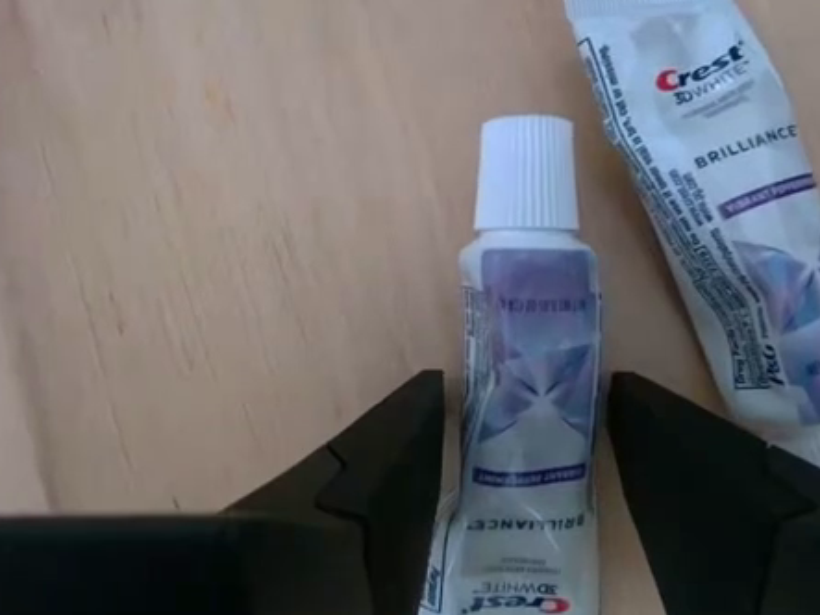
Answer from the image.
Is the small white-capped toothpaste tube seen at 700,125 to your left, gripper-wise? no
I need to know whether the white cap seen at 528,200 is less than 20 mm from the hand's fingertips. no
